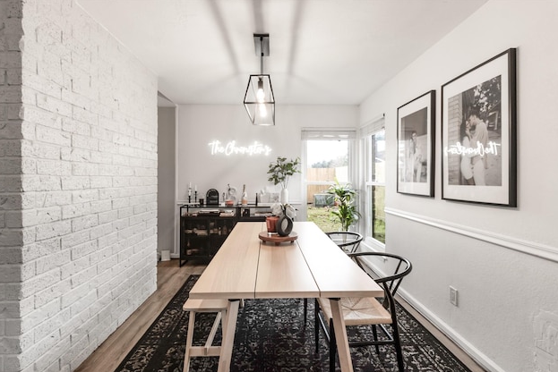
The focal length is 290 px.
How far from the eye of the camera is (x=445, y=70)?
7.97 feet

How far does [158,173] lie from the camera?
4.81 metres

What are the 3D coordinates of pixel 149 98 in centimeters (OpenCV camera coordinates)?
(-143, -96, 322)

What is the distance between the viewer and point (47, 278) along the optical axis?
68.6 inches

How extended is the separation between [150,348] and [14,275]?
1.07 m

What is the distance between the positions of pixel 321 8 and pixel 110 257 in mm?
2540

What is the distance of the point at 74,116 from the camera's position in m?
2.00

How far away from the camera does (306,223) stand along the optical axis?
338 centimetres

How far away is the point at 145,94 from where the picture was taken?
3.13m

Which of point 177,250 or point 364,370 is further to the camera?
point 177,250

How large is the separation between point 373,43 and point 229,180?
305cm

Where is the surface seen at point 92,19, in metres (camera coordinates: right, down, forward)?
(-1.40, -1.26, 2.20)

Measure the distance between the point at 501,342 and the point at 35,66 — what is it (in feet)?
10.7

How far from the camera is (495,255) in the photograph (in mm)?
1878

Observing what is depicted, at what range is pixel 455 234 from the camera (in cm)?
228

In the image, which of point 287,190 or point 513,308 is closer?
point 513,308

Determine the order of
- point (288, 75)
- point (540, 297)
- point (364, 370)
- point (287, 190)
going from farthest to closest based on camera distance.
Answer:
point (287, 190) > point (288, 75) > point (364, 370) > point (540, 297)

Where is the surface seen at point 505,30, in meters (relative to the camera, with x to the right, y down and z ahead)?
(1.42, -0.97, 1.80)

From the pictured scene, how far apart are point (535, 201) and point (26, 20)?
2989mm

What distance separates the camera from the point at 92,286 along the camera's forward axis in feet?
7.16

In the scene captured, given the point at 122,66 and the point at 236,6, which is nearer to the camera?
the point at 236,6

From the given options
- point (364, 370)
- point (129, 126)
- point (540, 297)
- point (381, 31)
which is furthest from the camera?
point (129, 126)

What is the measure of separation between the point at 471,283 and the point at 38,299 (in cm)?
281
